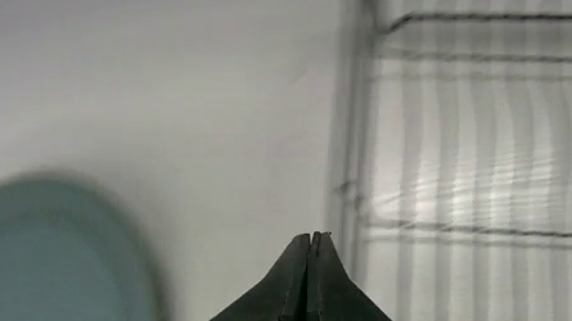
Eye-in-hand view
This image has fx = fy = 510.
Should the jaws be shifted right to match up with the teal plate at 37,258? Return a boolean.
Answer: false
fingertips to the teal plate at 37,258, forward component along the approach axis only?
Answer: approx. 11.8 cm
